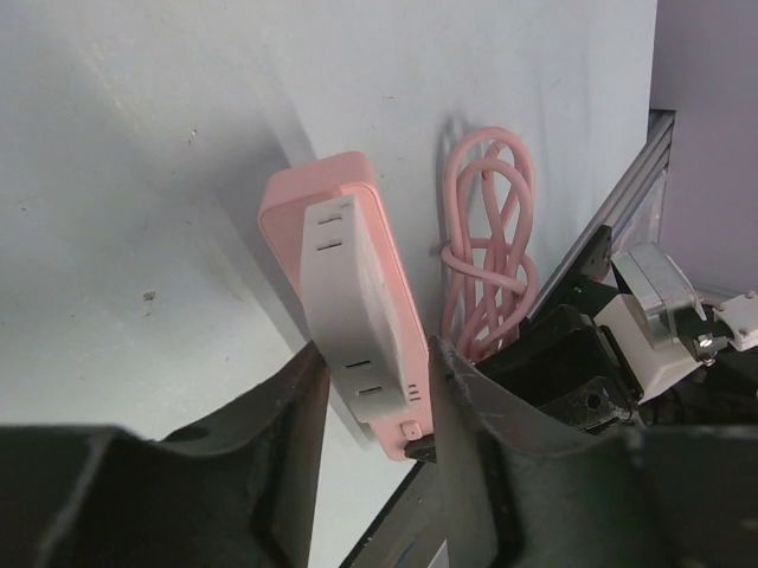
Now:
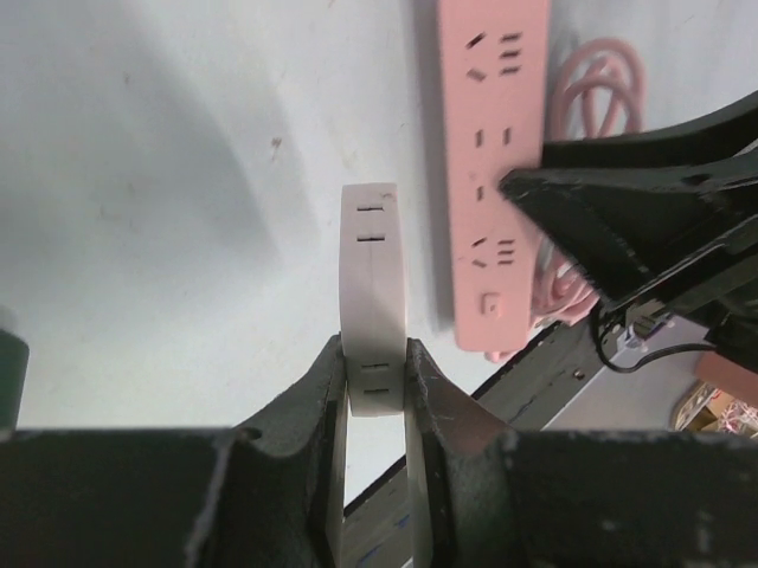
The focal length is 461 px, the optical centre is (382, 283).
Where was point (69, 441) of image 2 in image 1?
on the gripper
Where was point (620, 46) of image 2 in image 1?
[501, 133]
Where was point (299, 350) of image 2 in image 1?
hidden
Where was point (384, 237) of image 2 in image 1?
moved
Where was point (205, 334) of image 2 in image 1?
hidden
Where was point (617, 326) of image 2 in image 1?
hidden
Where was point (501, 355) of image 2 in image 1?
hidden
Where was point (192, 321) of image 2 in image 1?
hidden
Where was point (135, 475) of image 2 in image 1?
on the gripper
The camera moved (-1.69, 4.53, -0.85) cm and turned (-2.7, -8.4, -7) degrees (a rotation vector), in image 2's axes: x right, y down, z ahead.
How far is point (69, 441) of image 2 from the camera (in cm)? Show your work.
Match in image 1: it moves with the camera, so can't triangulate
Depth by eye ≈ 3.3 cm
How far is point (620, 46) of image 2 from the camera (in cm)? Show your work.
Match in image 1: (501, 133)
Lens distortion: small
Corrected for the turn = (501, 133) rotated by (2.7, 8.4, 7) degrees = (600, 121)
Shift in y = 121 - 46 = 75 px
Pixels from centre = 121 - 283 = -162 px
Depth = (focal length * move down - pixels from centre * move ahead) / shift = (461 * 4.53 - (-162) * (-0.85)) / 75 = (2088.33 - 137.7) / 75 = 1950.63 / 75 = 26.0 cm
